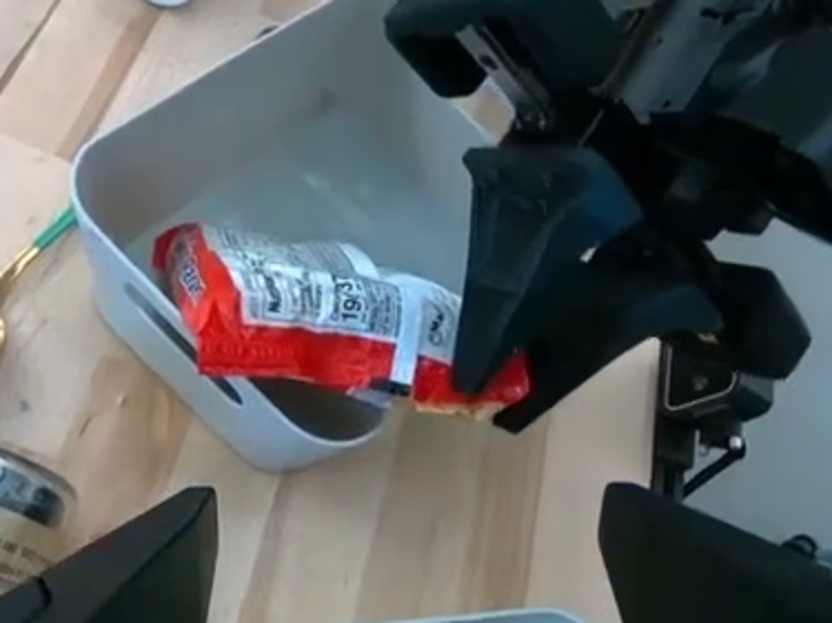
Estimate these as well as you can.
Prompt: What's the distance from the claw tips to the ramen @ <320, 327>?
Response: 4.5 inches

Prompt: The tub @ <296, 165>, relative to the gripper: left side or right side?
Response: left

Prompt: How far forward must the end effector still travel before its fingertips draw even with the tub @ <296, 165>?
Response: 11.0 inches

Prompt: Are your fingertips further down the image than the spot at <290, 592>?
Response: no

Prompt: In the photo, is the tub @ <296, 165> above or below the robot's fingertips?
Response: above

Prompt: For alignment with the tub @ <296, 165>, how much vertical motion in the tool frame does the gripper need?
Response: 1.5 inches up

